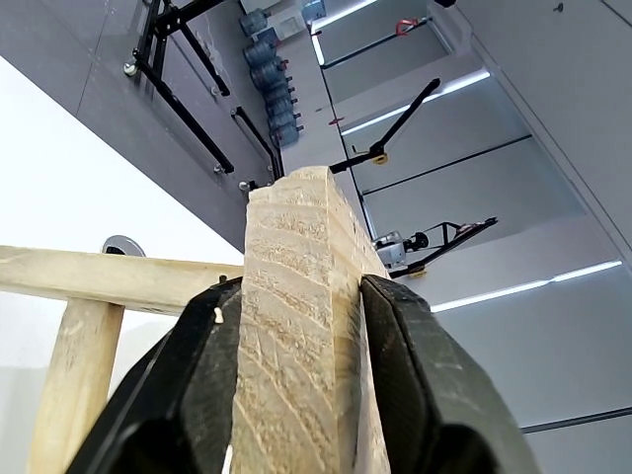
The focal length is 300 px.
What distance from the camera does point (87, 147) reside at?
0.323 m

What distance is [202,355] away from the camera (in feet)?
0.203

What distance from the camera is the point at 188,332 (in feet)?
0.211

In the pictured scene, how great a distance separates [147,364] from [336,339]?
43 mm

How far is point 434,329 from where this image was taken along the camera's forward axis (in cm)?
6.5

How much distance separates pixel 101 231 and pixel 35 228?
0.061m

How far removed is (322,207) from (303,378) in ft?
0.168

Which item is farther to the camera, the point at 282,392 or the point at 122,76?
the point at 122,76

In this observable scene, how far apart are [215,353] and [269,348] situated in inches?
0.73

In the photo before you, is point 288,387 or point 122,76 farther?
point 122,76

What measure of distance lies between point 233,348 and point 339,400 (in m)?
0.029

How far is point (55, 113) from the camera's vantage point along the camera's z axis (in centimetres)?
29.8

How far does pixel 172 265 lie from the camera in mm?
137

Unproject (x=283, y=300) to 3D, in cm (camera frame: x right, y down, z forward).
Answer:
(-0.9, 1.2, 8.5)

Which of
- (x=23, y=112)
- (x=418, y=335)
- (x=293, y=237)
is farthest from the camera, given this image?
(x=23, y=112)

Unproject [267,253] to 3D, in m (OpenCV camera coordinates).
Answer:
(-0.015, -0.002, 0.095)

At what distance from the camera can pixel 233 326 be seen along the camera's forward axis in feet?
0.258

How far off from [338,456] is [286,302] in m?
0.038

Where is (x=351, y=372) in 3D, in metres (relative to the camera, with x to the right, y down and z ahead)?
(0.010, 0.032, 0.083)

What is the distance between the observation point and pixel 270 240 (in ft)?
0.317

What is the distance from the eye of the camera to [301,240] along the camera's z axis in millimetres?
92

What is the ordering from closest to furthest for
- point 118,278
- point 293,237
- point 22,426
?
point 293,237 → point 118,278 → point 22,426

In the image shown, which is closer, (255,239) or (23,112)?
(255,239)
